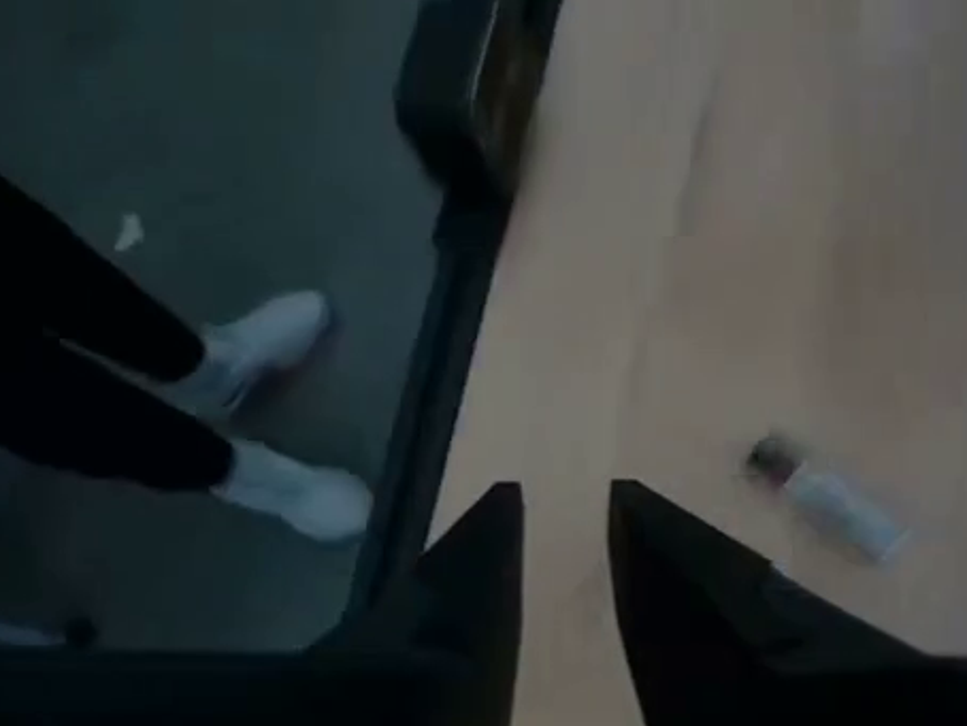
**width of the slim black-and-silver battery at <842, 512>? Use centimeters. Tell me briefly.**
Roughly 1.5 cm.

**Where along the depth axis is the slim black-and-silver battery at <842, 512>, counting from the camera? Use centimeters. Tell me briefly.**
18.9 cm.

